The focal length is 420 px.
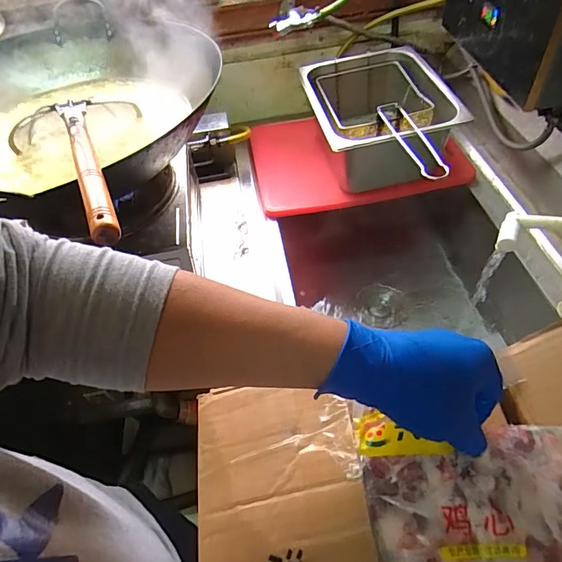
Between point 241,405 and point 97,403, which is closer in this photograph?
point 241,405

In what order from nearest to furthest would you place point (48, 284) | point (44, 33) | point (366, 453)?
point (48, 284), point (366, 453), point (44, 33)

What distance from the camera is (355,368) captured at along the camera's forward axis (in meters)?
0.245

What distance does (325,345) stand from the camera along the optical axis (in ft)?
0.834

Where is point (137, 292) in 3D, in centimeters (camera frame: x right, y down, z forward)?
(-8.6, 0.7, 25.1)

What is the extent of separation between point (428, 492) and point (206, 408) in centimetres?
19.7

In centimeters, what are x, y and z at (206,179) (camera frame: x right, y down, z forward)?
(-17.5, -23.7, 98.0)

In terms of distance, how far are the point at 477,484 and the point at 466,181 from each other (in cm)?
77.0

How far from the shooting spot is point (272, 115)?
1196mm

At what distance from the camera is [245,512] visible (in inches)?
12.39

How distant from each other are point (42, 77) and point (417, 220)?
825 mm

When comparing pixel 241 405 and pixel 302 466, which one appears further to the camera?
pixel 241 405

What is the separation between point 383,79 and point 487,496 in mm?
958

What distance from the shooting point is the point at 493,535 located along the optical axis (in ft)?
0.946

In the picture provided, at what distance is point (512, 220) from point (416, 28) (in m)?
0.689

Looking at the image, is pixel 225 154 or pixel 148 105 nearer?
pixel 148 105

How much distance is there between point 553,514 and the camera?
0.295m

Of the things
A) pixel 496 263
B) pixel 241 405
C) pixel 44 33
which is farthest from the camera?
pixel 44 33

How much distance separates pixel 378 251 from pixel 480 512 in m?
0.790

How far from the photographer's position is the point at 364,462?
30.3cm

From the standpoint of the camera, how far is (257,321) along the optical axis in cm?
25.5

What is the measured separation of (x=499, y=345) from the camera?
401mm

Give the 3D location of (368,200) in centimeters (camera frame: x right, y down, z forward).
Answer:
(19.5, -17.8, 93.0)
